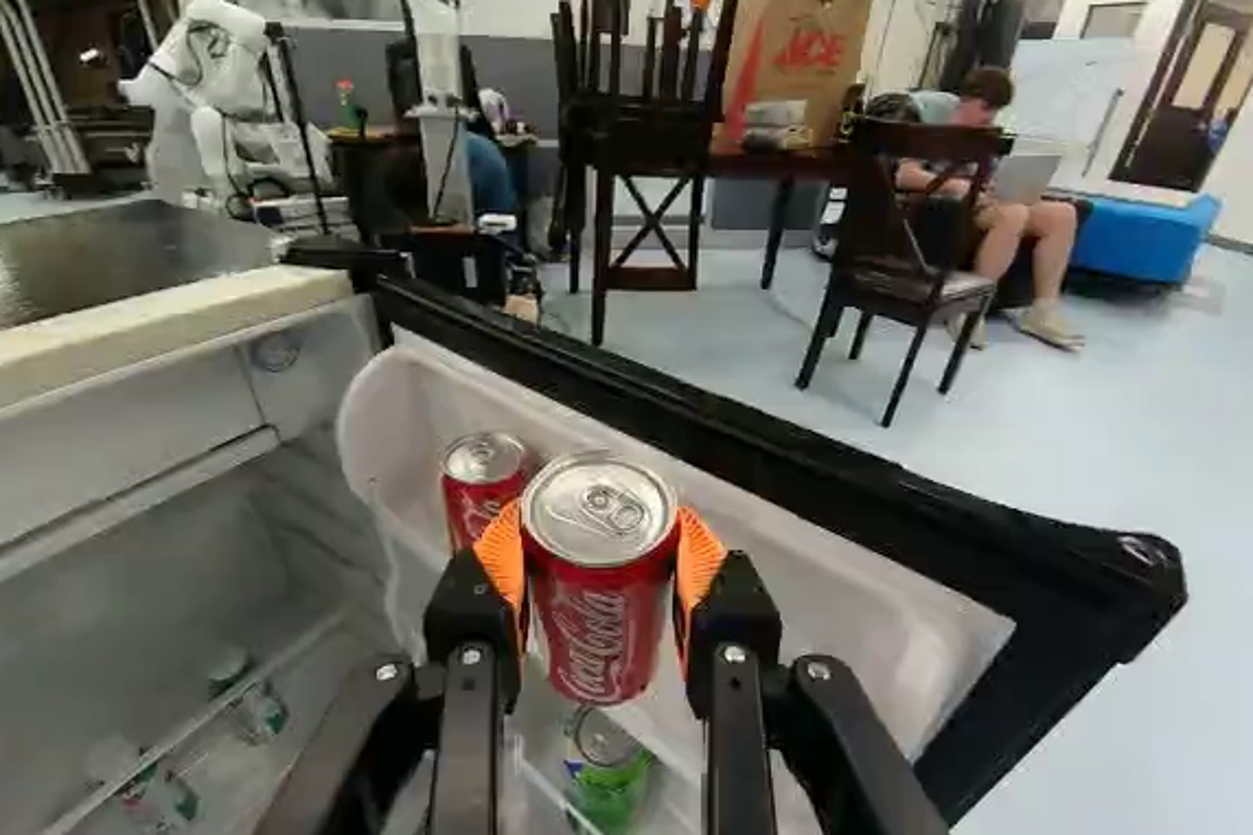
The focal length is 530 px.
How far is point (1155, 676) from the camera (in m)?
1.032
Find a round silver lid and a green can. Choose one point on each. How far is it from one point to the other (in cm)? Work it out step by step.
Round silver lid: pixel (627, 518), depth ≈ 18.2 cm
Green can: pixel (603, 759), depth ≈ 36.0 cm
Difference across the image ≈ 19.3 cm
Depth difference = 36.0 - 18.2 = 17.8 cm
Distance = sqrt(difference across the image^2 + depth difference^2) = sqrt(19.3^2 + 17.8^2) = 26.3 cm
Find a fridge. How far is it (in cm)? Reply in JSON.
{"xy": [128, 807], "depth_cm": 51.5}
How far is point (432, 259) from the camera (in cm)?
139.5
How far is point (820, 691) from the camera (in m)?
0.117
